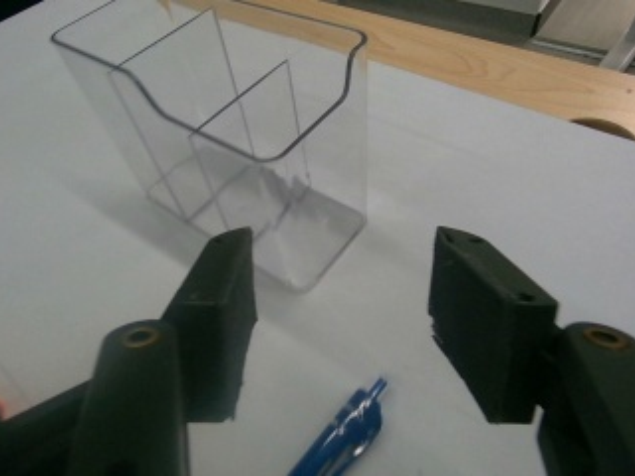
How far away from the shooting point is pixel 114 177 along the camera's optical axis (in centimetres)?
27.4

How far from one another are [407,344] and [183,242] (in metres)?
0.130

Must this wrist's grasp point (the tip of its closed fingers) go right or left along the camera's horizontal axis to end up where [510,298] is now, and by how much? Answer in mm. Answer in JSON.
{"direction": "right", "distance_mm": 26}

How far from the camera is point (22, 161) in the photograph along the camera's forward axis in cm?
29.4

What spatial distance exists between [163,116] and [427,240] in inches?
5.39

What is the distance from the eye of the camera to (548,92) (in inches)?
12.38

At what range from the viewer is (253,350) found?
7.62 inches

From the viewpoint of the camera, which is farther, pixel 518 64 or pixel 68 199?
pixel 518 64

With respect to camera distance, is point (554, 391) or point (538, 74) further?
point (538, 74)

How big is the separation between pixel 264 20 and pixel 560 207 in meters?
0.172

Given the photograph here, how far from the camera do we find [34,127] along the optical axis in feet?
1.040

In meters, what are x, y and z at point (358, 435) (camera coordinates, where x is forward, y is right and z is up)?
(0.160, 0.015, -0.073)

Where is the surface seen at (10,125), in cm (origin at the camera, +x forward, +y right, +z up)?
(32.2, -23.6, 8.6)

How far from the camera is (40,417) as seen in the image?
0.059m

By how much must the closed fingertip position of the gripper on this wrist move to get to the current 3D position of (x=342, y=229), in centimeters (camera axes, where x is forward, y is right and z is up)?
(9.5, 0.6, 1.1)

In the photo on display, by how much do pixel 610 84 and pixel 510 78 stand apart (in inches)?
2.62

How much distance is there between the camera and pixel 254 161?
0.140 m

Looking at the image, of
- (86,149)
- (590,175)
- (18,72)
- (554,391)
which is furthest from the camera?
(18,72)

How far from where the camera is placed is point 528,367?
2.86 inches

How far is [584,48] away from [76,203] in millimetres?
1638

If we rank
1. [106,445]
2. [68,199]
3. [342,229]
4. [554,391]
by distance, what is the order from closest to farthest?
1. [106,445]
2. [554,391]
3. [342,229]
4. [68,199]

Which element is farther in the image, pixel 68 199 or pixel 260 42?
pixel 68 199

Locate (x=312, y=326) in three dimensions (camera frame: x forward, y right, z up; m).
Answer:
(0.197, -0.002, -0.040)

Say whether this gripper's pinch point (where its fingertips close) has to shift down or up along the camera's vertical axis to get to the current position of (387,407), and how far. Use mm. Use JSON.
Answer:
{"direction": "down", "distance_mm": 61}

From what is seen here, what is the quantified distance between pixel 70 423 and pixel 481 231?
20.2cm

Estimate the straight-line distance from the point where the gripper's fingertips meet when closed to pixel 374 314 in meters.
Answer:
0.092

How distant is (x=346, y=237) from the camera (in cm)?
21.8
